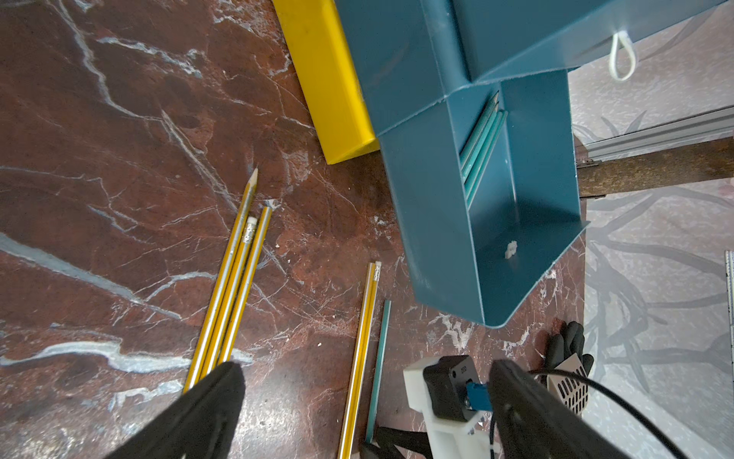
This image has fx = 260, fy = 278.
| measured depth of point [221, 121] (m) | 0.197 |
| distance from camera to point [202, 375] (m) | 0.179 |
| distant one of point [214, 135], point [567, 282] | point [567, 282] |
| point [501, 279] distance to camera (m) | 0.191 |
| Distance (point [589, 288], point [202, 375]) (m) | 0.847 |
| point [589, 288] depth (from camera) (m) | 0.664 |
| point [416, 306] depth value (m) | 0.303 |
